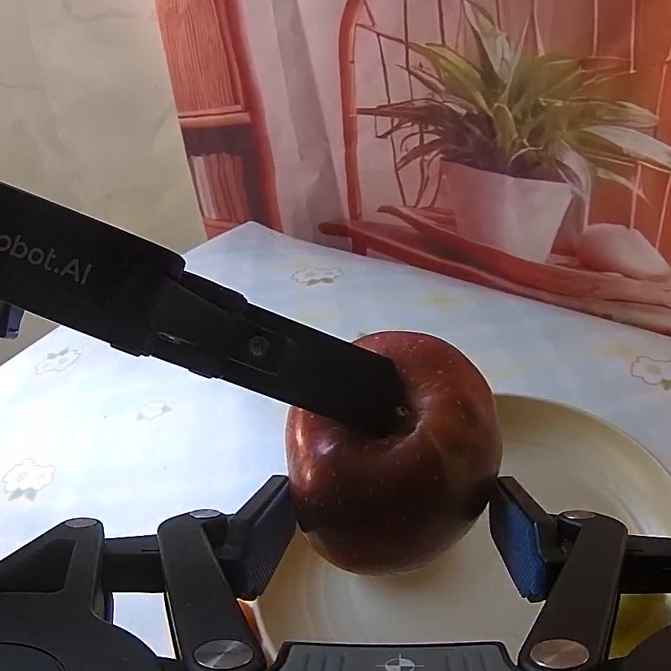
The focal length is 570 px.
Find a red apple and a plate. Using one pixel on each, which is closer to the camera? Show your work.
Red apple: at (387, 504), depth ≈ 11.6 cm
Plate: at (573, 462), depth ≈ 28.2 cm
Compare the depths: 11.6 < 28.2
Closer: red apple
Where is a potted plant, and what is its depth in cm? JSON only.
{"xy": [523, 127], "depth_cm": 47.4}
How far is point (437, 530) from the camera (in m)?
0.119
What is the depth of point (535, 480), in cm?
28.0
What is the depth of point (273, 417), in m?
0.353
